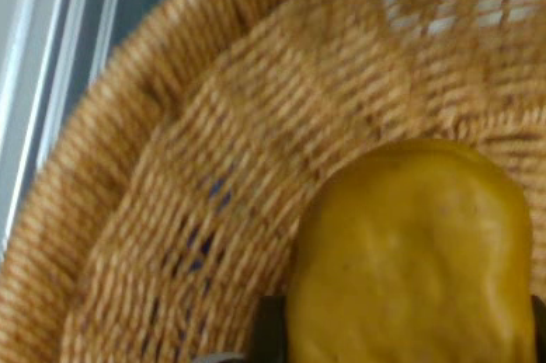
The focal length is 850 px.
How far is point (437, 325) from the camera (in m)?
0.148
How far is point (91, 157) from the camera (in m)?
0.192
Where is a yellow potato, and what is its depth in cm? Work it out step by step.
Location: (416, 302)
Endpoints: (286, 312), (532, 299)
Span in pixels = √((532 − 286)² + (312 − 299)²) = 246 px
Actual span ≈ 4.4 cm
Distance = focal length × actual span / span in pixels = 850 × 4.4 / 246 = 15.2 cm
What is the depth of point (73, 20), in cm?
39.3
